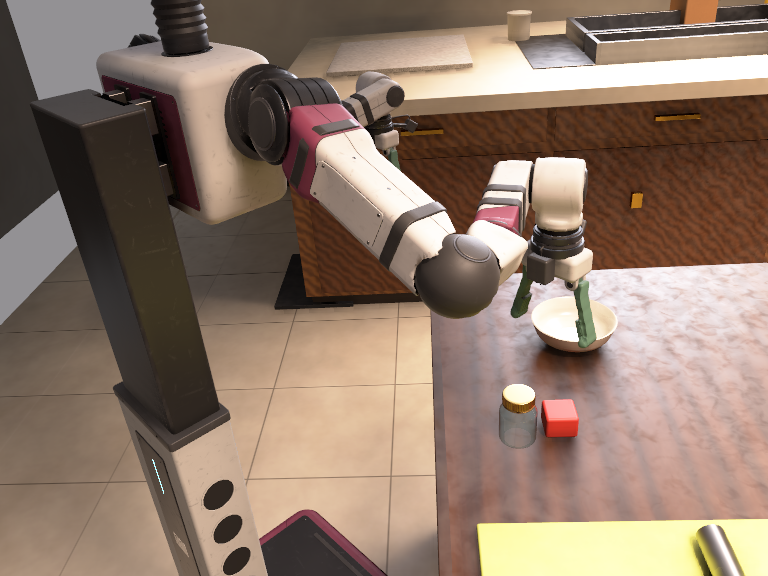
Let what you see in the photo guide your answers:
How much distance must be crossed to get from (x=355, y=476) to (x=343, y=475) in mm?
38

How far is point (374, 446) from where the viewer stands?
2.203m

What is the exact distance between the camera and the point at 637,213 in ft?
8.786

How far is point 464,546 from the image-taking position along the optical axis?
0.927 metres

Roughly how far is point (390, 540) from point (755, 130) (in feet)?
6.452

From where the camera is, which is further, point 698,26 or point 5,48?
point 5,48

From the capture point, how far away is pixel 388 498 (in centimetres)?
200.9

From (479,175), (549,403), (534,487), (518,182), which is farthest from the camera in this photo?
(479,175)

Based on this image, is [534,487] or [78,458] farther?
[78,458]

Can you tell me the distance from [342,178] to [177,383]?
0.442 metres

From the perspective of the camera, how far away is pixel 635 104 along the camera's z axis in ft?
8.084

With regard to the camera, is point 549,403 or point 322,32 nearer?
point 549,403

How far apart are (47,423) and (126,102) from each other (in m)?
1.890

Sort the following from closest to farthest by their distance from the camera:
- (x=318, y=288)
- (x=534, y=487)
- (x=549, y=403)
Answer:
(x=534, y=487) < (x=549, y=403) < (x=318, y=288)

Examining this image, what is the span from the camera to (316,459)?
2.171 m

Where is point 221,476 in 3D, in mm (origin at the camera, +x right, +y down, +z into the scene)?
(-259, 301, 1080)

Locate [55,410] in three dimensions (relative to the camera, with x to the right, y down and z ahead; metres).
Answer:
(-1.208, 0.450, 2.488)

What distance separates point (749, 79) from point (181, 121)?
2.193m

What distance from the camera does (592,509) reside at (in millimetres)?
966

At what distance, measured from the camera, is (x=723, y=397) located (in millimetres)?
1149

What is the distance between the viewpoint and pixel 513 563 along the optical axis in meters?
0.887

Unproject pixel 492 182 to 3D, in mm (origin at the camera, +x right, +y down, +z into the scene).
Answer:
(133, -129, 828)

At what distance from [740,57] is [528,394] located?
2183mm
